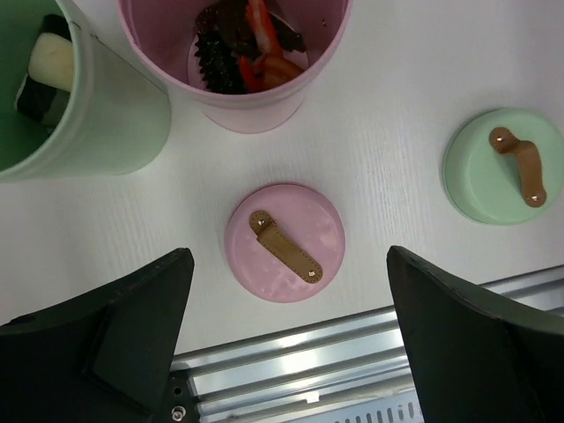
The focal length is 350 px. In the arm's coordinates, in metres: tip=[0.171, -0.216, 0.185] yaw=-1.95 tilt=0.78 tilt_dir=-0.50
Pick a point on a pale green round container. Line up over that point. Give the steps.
Pale green round container: pixel (112, 129)
Going straight down, the gripper lands at: (271, 218)
Gap right in the image ≈ -0.096 m
Gap up in the image ≈ 0.064 m
Image right, in the arm's axes = (cos(yaw), sin(yaw)) = (cos(-1.95), sin(-1.95)) = (-0.370, -0.929)
Image up, in the arm's axes = (-sin(yaw), cos(yaw)) = (0.929, -0.370)
Move = gap right · image right + gap up · image up = -0.096 · (-0.370, -0.929) + 0.064 · (0.929, -0.370) = (0.095, 0.066) m
Target = tip + move = (0.171, -0.216) + (0.095, 0.066) = (0.266, -0.150) m
Distance to move = √(0.095² + 0.066²) = 0.116 m
Lined up before moving (within 0.02 m)? 0.116 ≥ 0.02, so no
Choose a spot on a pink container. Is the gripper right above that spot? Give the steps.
Pink container: pixel (159, 25)
Going straight down, the gripper lands at: (271, 218)
Gap right in the image ≈ -0.067 m
Gap up in the image ≈ 0.123 m
Image right, in the arm's axes = (cos(yaw), sin(yaw)) = (cos(-1.95), sin(-1.95)) = (-0.370, -0.929)
Image up, in the arm's axes = (-sin(yaw), cos(yaw)) = (0.929, -0.370)
Move = gap right · image right + gap up · image up = -0.067 · (-0.370, -0.929) + 0.123 · (0.929, -0.370) = (0.139, 0.017) m
Target = tip + move = (0.171, -0.216) + (0.139, 0.017) = (0.310, -0.199) m
Distance to move = √(0.139² + 0.017²) = 0.140 m
Lined up (within 0.02 m)? 0.140 ≥ 0.02, so no
